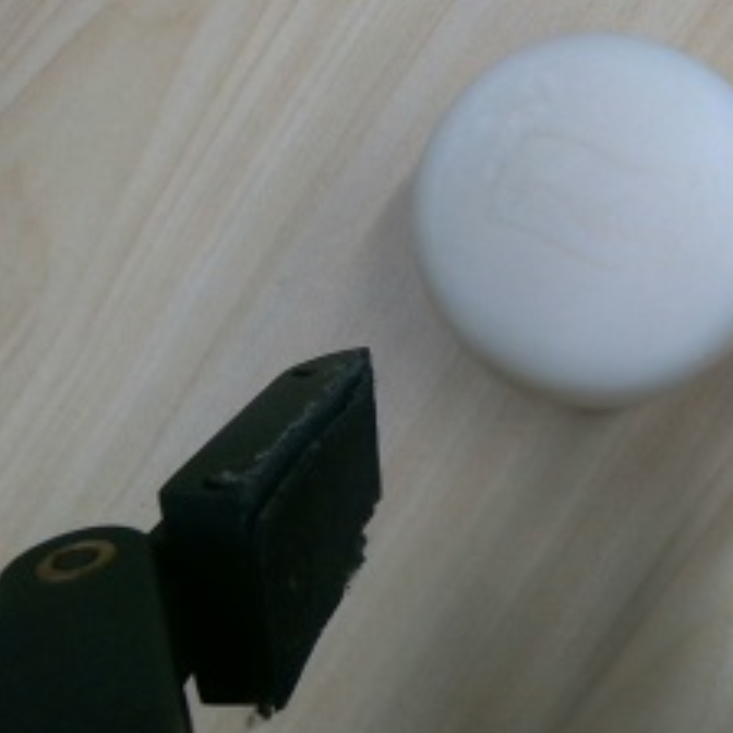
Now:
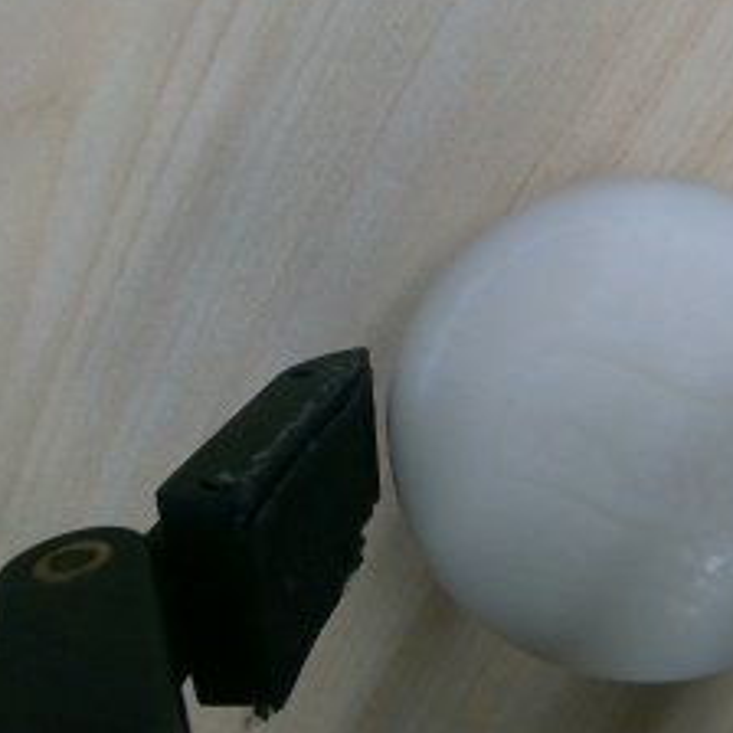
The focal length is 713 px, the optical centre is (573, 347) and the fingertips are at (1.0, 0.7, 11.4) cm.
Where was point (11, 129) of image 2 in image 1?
[147, 36]
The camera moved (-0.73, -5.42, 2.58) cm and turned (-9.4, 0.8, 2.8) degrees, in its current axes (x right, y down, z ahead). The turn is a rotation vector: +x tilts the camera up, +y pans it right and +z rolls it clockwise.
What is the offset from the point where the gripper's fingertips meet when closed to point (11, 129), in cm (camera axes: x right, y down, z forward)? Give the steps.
In image 1: (147, 36)
Lens distortion: small
With the camera's turn undone = (147, 36) rotated by (9.4, -0.8, -2.8) degrees = (75, -94)
Shift in y = -94 - 129 = -223 px
Pixels from centre = -94 - 347 = -441 px
Depth = (focal length * move down - pixels from centre * move ahead) / shift = (713 * (-5.42) - (-441) * 2.58) / (-223) = (-3864.46 - (-1137.78)) / (-223) = -2726.68 / (-223) = 12.2 cm
Right of the camera = (x - centre x) * depth / focal length = (11 - 573) * 12.2 / 713 = -9.6 cm
Down from the camera = (y - centre y) * depth / focal length = (129 - 347) * 12.2 / 713 = -3.7 cm
Offset = (right, down, depth) - fingertips = (-9.6, -3.7, 12.2) - (1.0, 0.7, 11.4) = (-10.6, -4.4, 0.8) cm
Would the fingertips close on that exact spot? no
